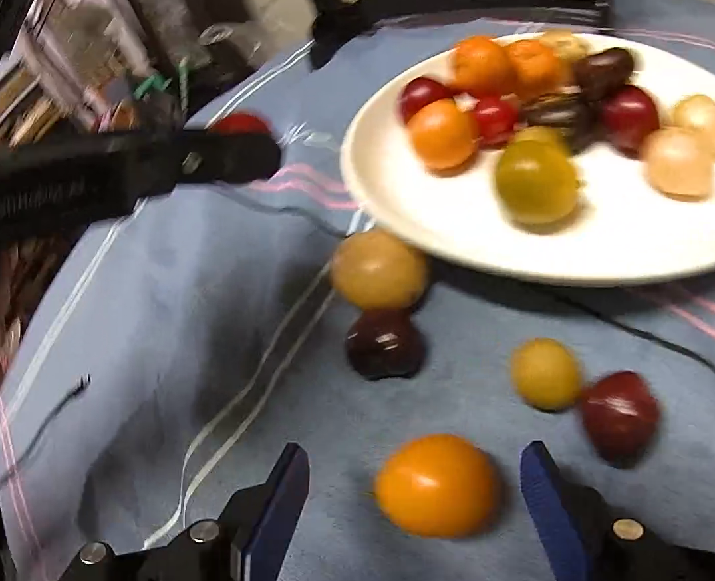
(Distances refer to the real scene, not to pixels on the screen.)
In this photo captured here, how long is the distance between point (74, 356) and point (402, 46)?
0.44 m

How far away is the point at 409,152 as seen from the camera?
24.8 centimetres

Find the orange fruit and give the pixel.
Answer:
(437, 484)

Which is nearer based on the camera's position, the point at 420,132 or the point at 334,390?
the point at 334,390

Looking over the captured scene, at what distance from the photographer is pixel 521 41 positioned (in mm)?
220

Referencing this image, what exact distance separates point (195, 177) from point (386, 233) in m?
0.09

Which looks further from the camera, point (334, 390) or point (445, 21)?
point (445, 21)

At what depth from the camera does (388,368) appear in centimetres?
16.0

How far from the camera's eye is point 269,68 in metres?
0.51

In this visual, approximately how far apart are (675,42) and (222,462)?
1.595 feet

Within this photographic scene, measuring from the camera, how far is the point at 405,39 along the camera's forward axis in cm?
40.4

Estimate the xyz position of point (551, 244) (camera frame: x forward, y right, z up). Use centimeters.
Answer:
(16.9, 8.6, 2.3)

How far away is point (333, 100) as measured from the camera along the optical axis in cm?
36.1

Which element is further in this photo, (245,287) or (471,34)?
(471,34)

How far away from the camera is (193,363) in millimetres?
222

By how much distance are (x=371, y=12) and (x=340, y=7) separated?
47 mm

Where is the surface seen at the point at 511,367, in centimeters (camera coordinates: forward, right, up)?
(15.0, 6.0, -3.0)

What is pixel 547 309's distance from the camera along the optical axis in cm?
15.8
